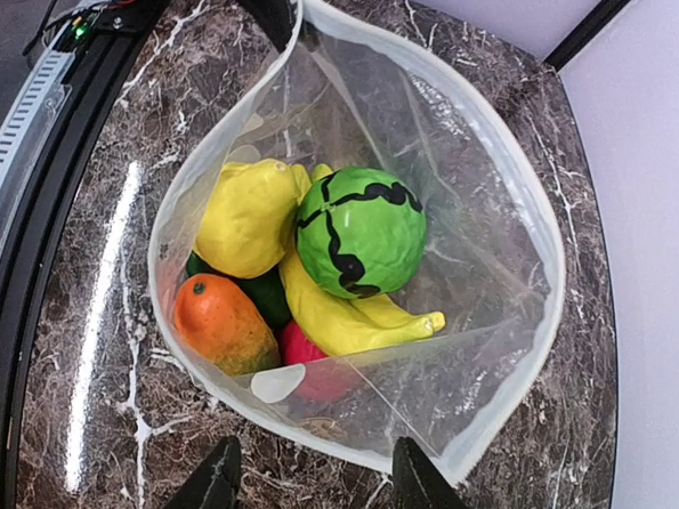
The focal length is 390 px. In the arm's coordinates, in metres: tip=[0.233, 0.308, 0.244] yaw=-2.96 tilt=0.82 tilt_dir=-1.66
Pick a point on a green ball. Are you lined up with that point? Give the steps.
Green ball: at (361, 221)
Where the gripper would land if lowered straight down: (240, 409)
Error right in the picture ≈ 0.042 m
Error up in the picture ≈ 0.101 m
Picture right, in the arm's axes = (cos(yaw), sin(yaw)) = (cos(-2.96), sin(-2.96)) = (-0.984, -0.181)
Picture up, in the arm's axes = (-sin(yaw), cos(yaw)) = (0.181, -0.984)
Move = error right · picture right + error up · picture up = 0.042 · (-0.984, -0.181) + 0.101 · (0.181, -0.984) = (-0.023, -0.107) m
New position = tip + move = (0.233, 0.308) + (-0.023, -0.107) = (0.210, 0.201) m
Distance to move = √((-0.023)² + (-0.107)²) = 0.109 m
Lined up (within 0.02 m)? 0.109 ≥ 0.02, so no
